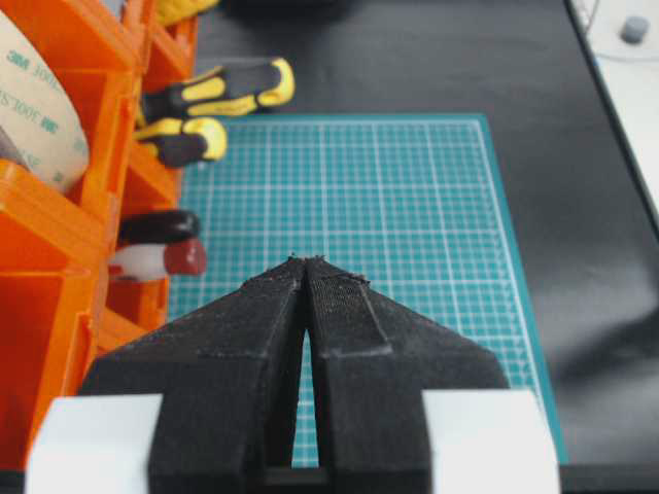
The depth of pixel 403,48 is 66.7cm.
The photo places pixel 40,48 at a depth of 27.5cm.
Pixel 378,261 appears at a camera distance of 52.0cm.
